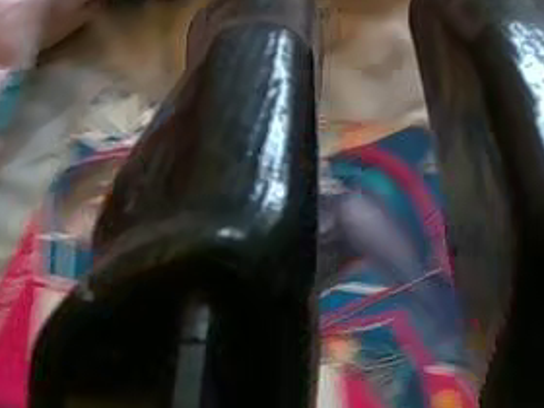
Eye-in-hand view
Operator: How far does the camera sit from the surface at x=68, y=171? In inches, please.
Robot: 14.4
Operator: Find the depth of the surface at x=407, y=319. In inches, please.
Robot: 11.6
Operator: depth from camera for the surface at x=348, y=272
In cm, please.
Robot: 31.0
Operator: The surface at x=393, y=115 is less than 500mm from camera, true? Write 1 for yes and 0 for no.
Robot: 1
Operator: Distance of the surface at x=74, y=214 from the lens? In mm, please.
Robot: 352
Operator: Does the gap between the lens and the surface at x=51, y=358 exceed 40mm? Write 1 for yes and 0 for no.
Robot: 1
